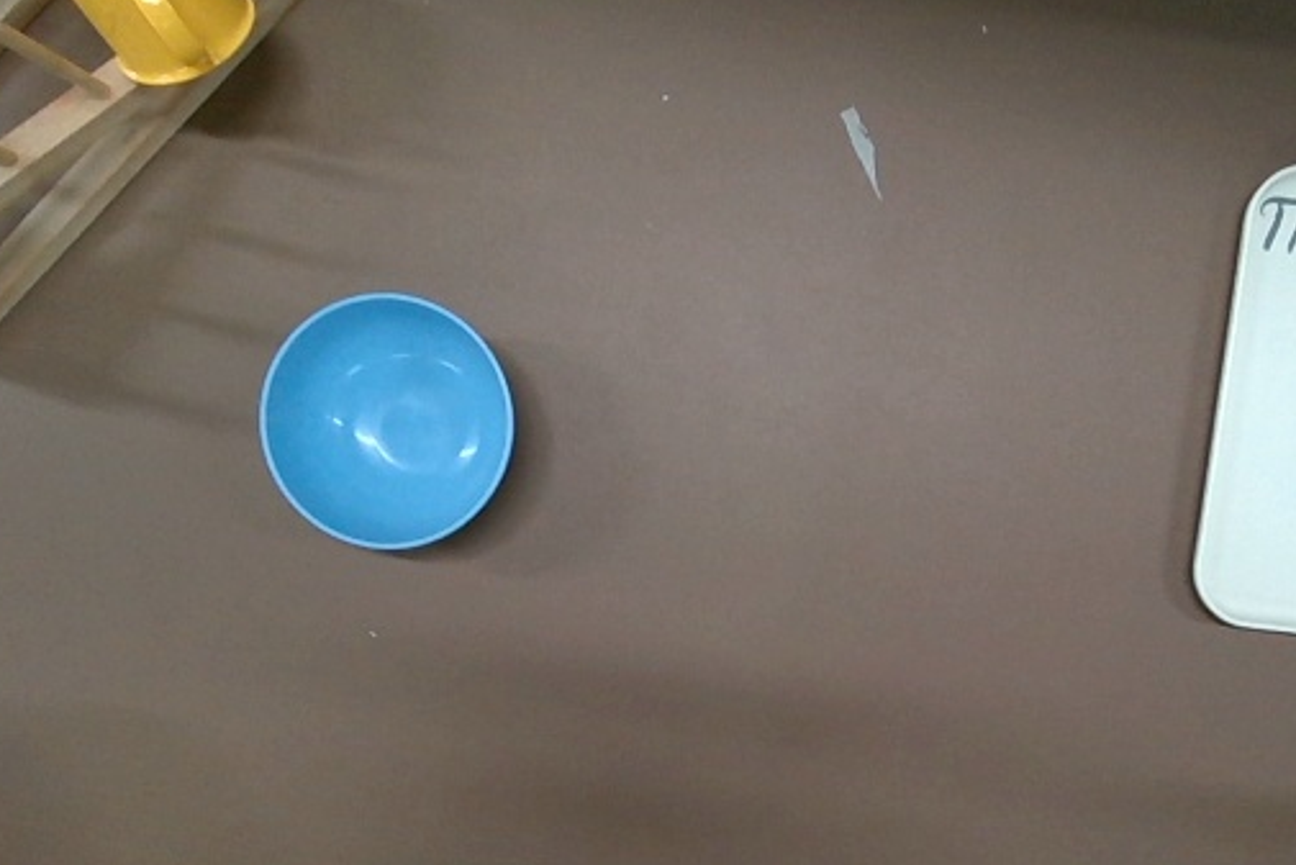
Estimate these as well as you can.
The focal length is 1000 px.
Query: how far away is the blue bowl from the camera in this shot
Give it in cm.
Result: 55.5 cm.
Query: Verify: width of the blue bowl > 6 cm?
Result: Yes.
